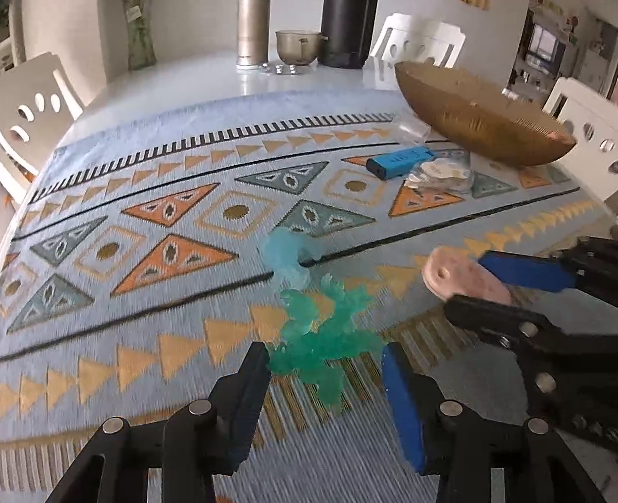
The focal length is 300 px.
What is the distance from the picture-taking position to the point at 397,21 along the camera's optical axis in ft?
2.54

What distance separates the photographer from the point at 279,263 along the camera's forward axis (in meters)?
0.17

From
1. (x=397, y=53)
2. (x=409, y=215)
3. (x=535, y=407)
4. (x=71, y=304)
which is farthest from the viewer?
(x=397, y=53)

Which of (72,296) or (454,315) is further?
(72,296)

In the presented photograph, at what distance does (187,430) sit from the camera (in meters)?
0.07

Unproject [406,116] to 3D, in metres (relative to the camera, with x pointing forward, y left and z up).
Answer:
(0.306, -0.107, 0.153)

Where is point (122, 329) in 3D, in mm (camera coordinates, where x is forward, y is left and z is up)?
(142, 104, -41)

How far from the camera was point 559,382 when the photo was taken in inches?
2.75

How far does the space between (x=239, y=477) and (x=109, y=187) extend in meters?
0.26

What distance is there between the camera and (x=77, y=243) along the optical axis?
7.29 inches

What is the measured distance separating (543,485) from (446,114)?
0.32 metres

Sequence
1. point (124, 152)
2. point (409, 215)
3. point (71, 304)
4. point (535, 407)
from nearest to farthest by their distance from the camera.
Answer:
point (535, 407) < point (71, 304) < point (409, 215) < point (124, 152)

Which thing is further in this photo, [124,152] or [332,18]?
[332,18]

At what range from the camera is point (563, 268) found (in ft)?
0.38

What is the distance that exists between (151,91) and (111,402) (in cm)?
55.1

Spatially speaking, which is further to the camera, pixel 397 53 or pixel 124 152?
pixel 397 53

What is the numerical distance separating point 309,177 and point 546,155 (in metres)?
0.26

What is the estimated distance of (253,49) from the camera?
53.0 centimetres

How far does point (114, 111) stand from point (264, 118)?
0.29m

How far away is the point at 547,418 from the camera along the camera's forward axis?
0.210ft

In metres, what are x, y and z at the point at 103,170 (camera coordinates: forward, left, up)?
(0.257, 0.215, 0.088)

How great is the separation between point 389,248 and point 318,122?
209 mm

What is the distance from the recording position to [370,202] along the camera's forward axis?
229mm
